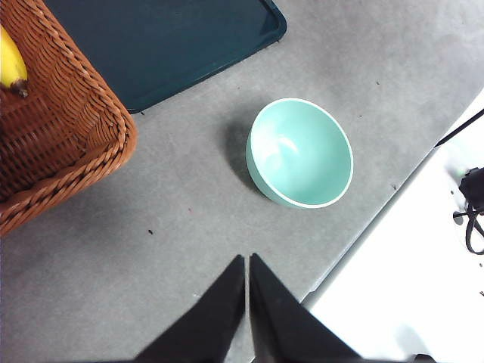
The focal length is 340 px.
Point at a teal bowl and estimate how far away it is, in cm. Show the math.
Location: (300, 153)
Opposite edges: (246, 143), (353, 164)
Size in pixels = √((353 − 246)² + (164 − 143)²) = 109 px
Physical size ≈ 11.9 cm
Distance from the camera = focal length × physical size ÷ size in pixels = 340 × 11.9 ÷ 109 = 37.1 cm
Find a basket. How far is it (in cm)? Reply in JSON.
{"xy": [61, 128], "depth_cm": 31.0}
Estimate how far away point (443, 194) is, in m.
0.490
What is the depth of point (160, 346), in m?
0.071
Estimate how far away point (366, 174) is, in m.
0.449
